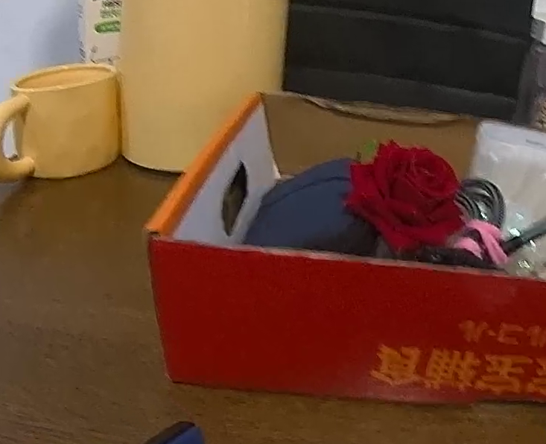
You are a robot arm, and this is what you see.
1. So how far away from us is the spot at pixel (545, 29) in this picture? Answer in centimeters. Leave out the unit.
42.4
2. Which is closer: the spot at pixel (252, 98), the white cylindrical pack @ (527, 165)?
white cylindrical pack @ (527, 165)
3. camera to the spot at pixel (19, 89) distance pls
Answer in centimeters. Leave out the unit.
40.8
